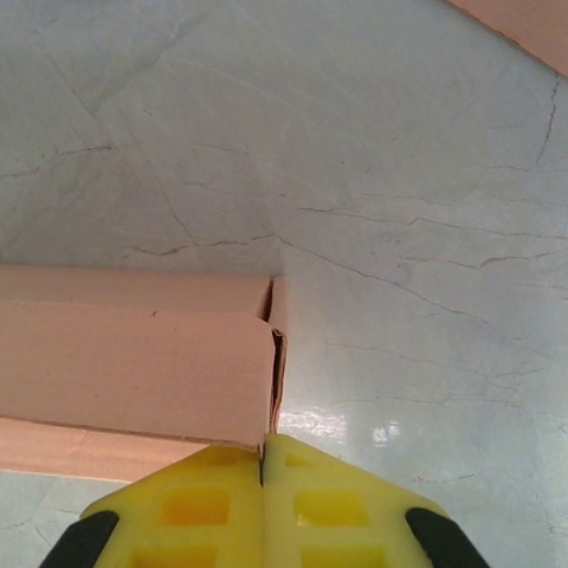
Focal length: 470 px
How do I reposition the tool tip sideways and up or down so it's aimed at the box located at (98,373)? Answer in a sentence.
The move is 1.2 in to the left and 0.8 in up.
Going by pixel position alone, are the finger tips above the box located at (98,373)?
No.
